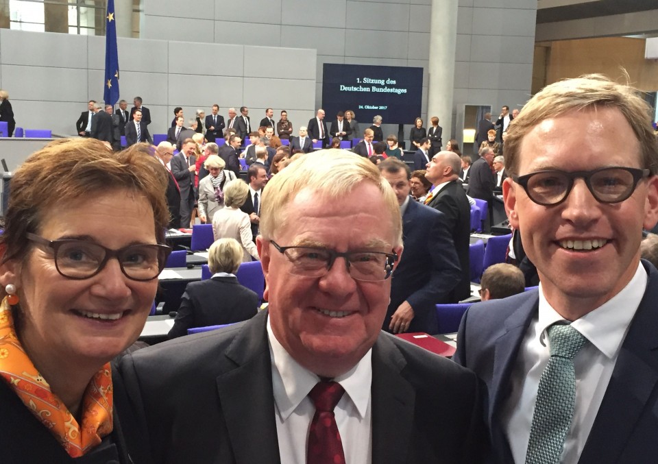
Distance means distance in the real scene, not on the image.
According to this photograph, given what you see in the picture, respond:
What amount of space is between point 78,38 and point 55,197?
1797cm

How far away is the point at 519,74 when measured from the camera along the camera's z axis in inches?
870

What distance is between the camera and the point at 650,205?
1.57 meters

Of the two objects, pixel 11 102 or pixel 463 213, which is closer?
pixel 463 213

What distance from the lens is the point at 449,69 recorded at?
1983 centimetres

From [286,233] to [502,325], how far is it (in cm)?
68

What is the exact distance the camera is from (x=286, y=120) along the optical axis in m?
18.1

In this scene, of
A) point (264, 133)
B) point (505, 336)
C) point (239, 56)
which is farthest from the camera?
point (239, 56)

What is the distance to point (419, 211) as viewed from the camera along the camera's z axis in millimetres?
4695

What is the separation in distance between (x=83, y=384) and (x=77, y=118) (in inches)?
710

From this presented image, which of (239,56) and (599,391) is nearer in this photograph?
(599,391)

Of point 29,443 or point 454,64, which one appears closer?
point 29,443

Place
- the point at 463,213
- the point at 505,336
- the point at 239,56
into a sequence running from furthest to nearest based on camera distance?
the point at 239,56, the point at 463,213, the point at 505,336

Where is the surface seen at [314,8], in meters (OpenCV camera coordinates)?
(-0.41, -6.53, 20.31)

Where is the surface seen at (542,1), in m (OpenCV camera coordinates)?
(7.26, -7.85, 23.62)

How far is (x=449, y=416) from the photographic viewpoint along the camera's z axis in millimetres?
1635

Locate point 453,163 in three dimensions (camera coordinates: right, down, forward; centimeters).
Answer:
(105, -58, 586)

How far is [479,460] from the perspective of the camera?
5.55 ft

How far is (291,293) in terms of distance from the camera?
4.68 feet

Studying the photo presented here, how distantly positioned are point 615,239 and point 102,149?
43.5 inches

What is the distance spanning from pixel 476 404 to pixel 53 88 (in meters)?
18.1

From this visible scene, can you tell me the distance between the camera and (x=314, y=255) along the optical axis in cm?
142

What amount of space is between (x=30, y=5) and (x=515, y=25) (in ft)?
46.6
